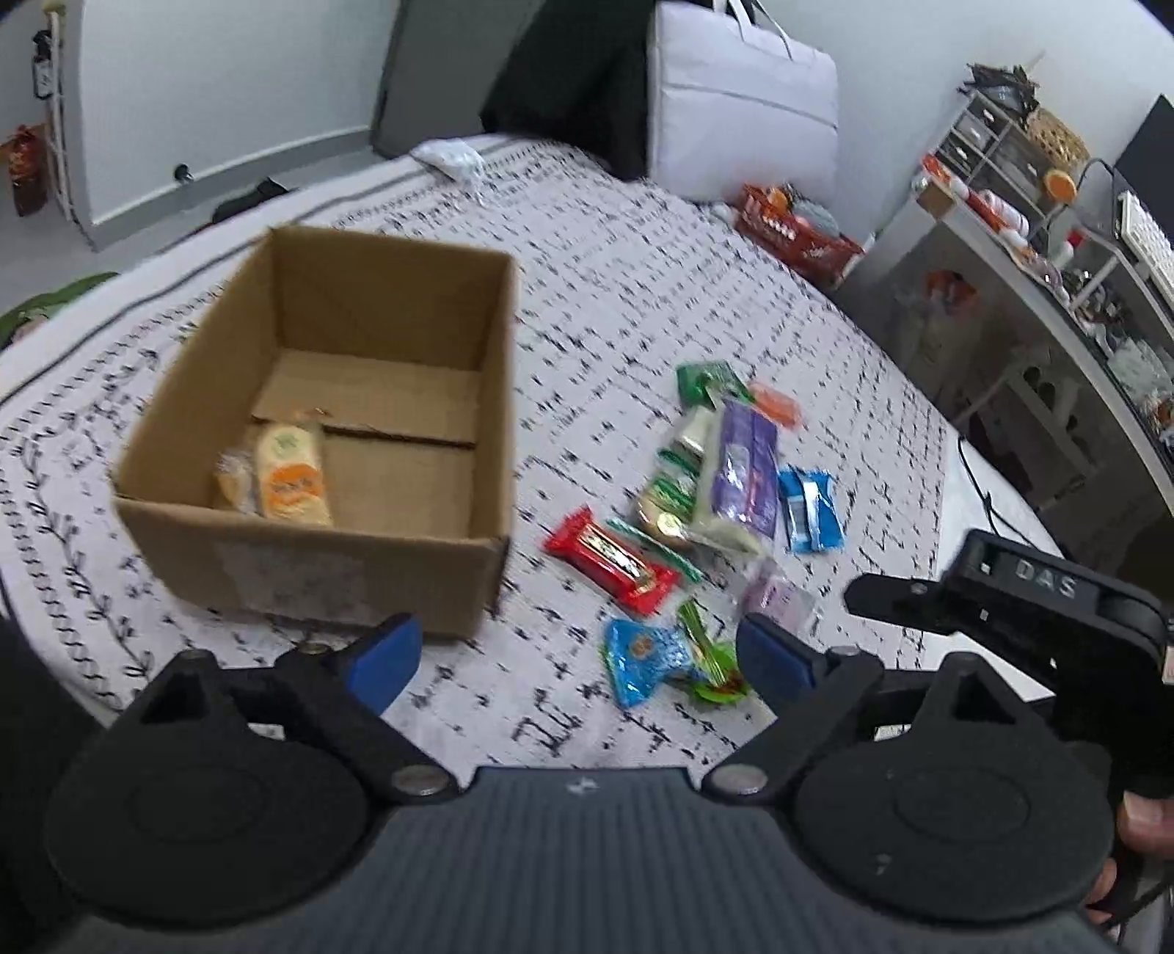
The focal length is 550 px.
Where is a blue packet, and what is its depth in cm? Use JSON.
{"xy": [642, 657], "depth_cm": 26.1}
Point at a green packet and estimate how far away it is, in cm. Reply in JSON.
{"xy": [703, 382], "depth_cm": 39.0}
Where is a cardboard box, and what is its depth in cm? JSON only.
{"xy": [393, 336], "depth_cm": 32.5}
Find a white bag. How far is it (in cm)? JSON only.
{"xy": [743, 104], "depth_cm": 57.3}
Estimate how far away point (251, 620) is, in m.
0.226
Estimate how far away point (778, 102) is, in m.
0.592
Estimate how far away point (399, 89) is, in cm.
121.9
